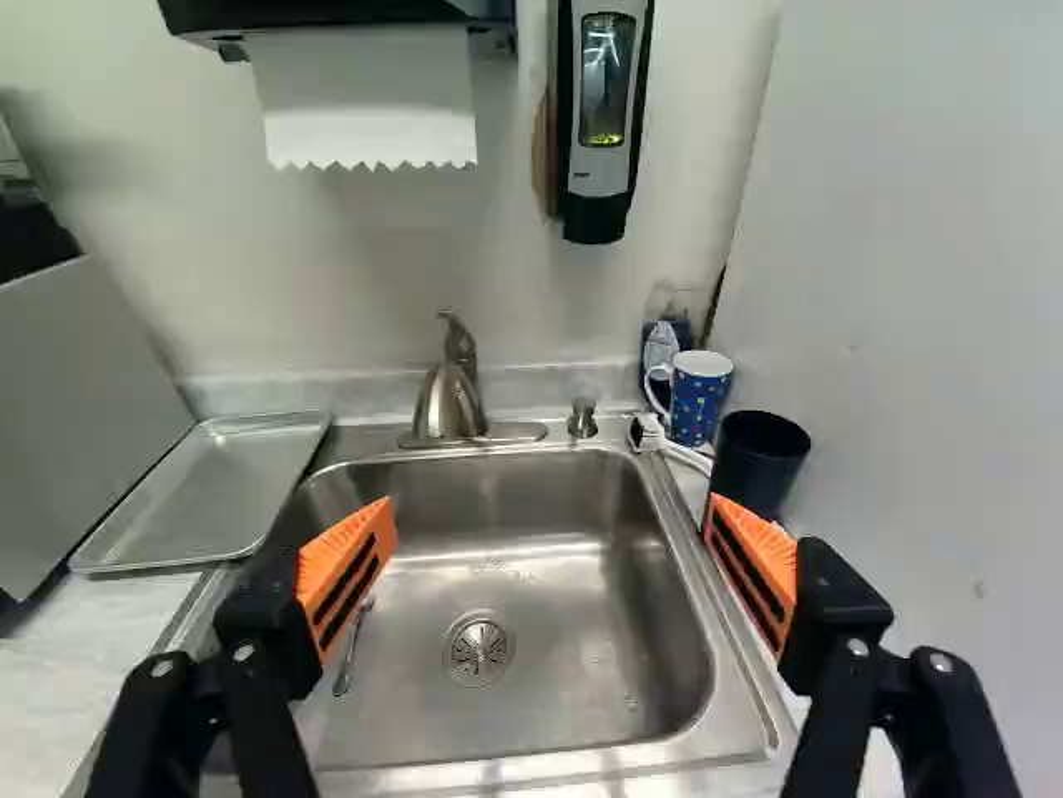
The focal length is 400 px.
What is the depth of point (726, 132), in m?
0.56
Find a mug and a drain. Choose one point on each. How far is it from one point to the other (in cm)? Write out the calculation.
Mug: at (700, 373), depth ≈ 58.1 cm
Drain: at (477, 647), depth ≈ 61.8 cm
Gap in the image plane ≈ 54.0 cm
Depth gap = 61.8 - 58.1 = 3.7 cm
Straight-line distance = √(gap in the image plane² + depth gap²) = √(54.0² + 3.7²) = 54.1 cm
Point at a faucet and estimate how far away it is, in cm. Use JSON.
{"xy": [449, 411], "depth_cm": 44.2}
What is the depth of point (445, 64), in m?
0.36
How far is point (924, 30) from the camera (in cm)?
28.6
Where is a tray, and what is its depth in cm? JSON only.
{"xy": [208, 502], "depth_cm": 55.9}
